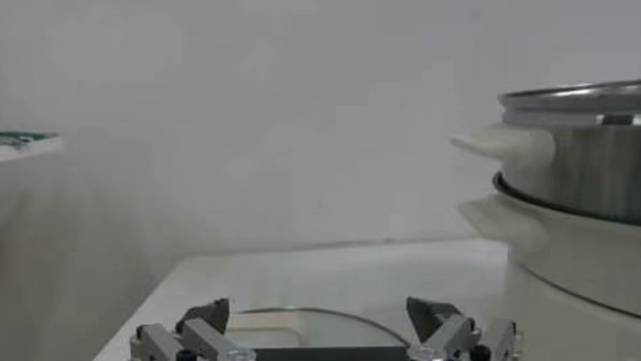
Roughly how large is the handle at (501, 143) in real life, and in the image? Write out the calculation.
Physical size ≈ 7.4 cm
Edge pixels: (453, 137), (555, 151)
Size in the image = √((555 − 453)² + (151 − 137)²) = 103 px
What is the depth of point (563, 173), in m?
0.272
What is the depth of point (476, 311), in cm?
46.0
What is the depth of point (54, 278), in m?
0.745
